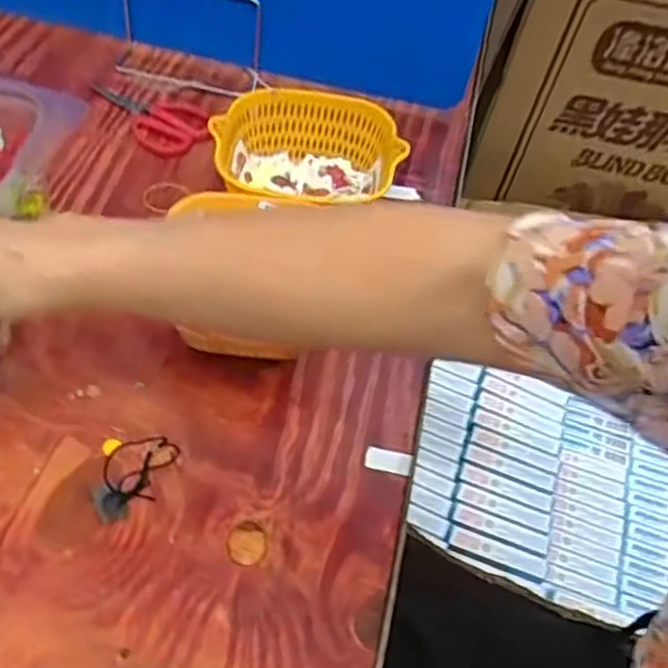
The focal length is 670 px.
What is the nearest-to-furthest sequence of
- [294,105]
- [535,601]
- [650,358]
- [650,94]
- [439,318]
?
[650,358], [439,318], [535,601], [294,105], [650,94]

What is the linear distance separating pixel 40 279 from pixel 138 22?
1.854 ft

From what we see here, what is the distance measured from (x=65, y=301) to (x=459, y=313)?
7.30 inches

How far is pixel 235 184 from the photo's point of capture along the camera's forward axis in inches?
21.63

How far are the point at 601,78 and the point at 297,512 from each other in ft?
1.93

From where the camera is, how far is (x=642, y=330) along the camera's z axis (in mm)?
269

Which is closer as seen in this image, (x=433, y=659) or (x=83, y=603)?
(x=83, y=603)

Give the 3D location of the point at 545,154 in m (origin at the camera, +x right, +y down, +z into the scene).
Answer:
(0.237, -0.198, 0.850)

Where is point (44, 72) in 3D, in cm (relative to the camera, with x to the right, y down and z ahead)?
(-32.2, -28.5, 76.3)

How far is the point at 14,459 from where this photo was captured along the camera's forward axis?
42.8cm

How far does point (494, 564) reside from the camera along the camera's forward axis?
0.61m

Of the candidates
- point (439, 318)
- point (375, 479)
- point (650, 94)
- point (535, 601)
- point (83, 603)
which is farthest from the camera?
point (650, 94)

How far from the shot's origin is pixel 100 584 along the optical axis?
0.38 m

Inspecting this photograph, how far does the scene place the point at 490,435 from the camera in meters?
0.70

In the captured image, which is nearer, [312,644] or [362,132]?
[312,644]

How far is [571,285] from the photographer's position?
29.0 centimetres

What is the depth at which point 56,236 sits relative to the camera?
30.6cm

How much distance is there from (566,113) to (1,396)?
665 millimetres

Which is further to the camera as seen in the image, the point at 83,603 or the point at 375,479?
the point at 375,479

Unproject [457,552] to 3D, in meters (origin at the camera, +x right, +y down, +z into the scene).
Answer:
(0.112, 0.202, 0.612)

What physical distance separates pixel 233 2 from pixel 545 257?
545 mm

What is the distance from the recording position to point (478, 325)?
1.108 feet

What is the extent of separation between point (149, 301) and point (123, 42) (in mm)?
549
